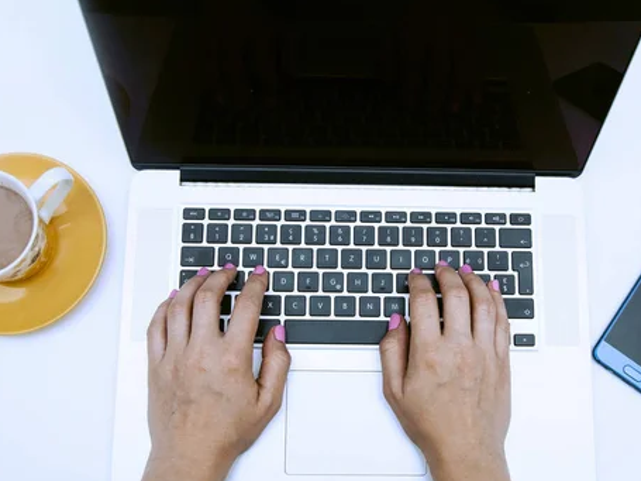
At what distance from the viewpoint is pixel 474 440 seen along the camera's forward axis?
603 millimetres

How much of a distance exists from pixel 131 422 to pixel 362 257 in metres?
0.28

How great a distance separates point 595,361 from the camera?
2.14 feet

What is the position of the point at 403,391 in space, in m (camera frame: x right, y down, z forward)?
(0.08, 0.14, 0.61)

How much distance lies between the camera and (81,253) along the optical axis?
66 cm

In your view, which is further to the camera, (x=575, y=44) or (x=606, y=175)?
(x=606, y=175)

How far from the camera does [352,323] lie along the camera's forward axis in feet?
2.07

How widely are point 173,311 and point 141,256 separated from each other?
7 cm

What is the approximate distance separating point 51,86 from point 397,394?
0.48 m

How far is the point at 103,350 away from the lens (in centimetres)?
66

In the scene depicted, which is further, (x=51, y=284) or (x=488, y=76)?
(x=51, y=284)

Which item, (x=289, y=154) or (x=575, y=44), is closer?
(x=575, y=44)

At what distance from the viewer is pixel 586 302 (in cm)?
64

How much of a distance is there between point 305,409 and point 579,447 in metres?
0.27

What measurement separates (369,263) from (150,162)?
0.80 ft

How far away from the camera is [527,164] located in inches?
25.4

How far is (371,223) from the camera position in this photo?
65cm

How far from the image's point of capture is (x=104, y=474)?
643mm

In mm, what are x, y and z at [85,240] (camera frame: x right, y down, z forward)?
(-239, 0, 660)

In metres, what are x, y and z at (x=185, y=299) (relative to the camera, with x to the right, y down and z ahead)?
(-0.13, 0.06, 0.62)

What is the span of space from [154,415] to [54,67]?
38 cm
